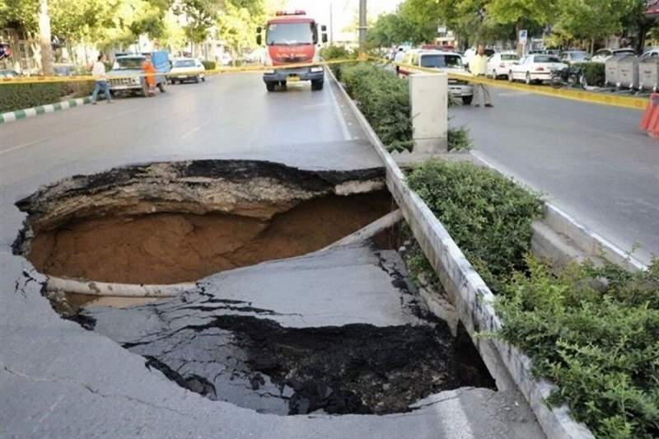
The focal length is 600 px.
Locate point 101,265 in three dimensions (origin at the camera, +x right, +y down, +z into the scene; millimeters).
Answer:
(-3198, 648, 8422)

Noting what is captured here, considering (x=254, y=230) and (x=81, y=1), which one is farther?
(x=81, y=1)

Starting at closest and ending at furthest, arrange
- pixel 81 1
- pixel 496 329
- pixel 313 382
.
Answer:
pixel 496 329
pixel 313 382
pixel 81 1

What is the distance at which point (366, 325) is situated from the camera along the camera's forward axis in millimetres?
4766

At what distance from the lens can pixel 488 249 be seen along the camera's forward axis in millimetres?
5211

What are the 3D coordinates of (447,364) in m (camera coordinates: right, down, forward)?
(0.87, 1.07, 4.44)

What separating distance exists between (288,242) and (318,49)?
1641cm

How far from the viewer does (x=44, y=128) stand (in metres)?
14.7

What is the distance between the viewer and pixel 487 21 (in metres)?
40.2

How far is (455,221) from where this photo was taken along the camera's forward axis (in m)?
5.56

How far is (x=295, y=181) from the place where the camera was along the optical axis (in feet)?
27.6

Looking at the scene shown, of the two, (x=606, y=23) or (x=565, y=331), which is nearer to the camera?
(x=565, y=331)

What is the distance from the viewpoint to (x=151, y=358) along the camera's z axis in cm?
454

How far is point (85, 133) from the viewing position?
1299 cm

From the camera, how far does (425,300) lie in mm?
5152

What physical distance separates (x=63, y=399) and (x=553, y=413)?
2.54 metres

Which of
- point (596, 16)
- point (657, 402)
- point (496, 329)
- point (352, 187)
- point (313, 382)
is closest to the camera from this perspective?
point (657, 402)

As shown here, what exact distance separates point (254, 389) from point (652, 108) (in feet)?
37.1

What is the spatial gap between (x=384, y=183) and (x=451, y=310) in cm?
372

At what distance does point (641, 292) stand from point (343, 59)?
2391cm

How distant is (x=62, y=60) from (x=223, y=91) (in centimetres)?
2070

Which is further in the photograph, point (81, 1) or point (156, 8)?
point (156, 8)

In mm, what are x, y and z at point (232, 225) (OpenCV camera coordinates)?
(-1453, 87, 9008)
